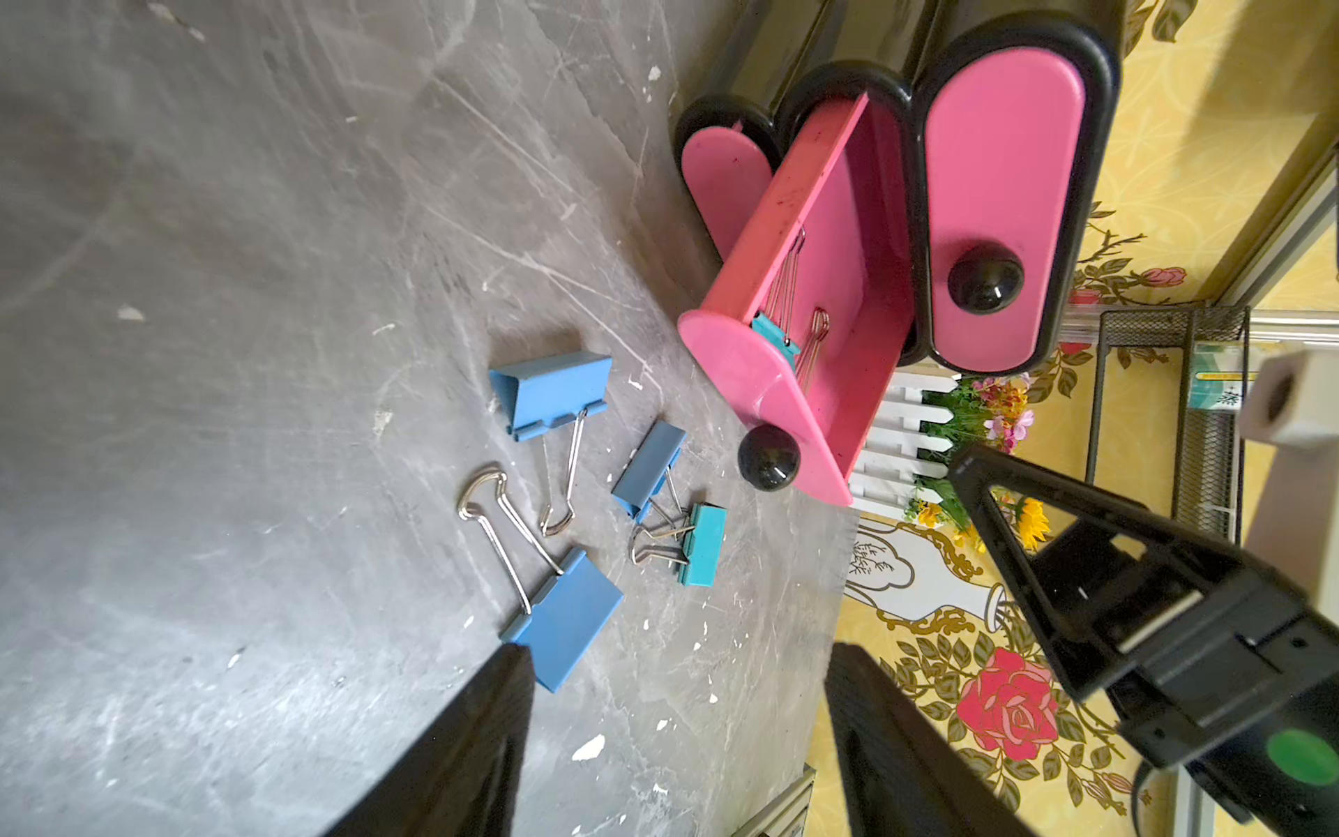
Suppose the fingers open to 0.04 metres. Is the blue clip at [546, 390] narrow enough to slip between them? Answer yes or no. Answer: yes
The knob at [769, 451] is the target. Which way does the blue clip have to move in the image to reach it, right or left? Answer: right
Is the knob narrow enough for gripper fingers that max out at 0.04 metres? Answer yes or no. Answer: yes
